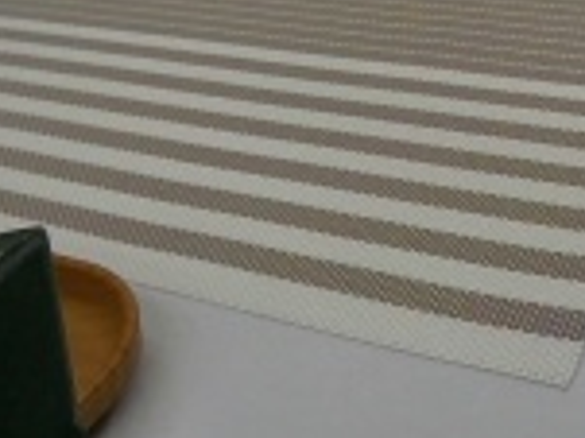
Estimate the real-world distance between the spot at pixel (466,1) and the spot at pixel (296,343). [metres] Looks like 0.236 m.
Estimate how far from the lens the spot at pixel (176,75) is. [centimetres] Roughly 35.8 cm.
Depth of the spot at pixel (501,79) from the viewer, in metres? Looks like 0.314 m.
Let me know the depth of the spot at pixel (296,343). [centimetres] I'd say 20.9 cm.
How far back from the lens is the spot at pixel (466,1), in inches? Close to 15.3 in.
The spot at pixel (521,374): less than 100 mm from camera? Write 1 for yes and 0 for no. 0
